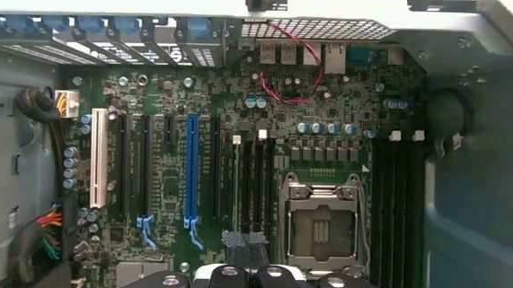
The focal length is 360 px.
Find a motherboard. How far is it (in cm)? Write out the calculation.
Location: (188, 163)
Opposite edges: (64, 185), (372, 158)
Size in pixels = sqrt((372 - 64)^2 + (185 - 158)^2) = 309 px
Physical size ≈ 27.5 cm
Distance from the camera = focal length * physical size / size in pixels = 360 * 27.5 / 309 = 32.0 cm
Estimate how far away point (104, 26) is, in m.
0.207
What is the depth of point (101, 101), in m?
0.319
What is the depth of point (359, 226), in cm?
31.3
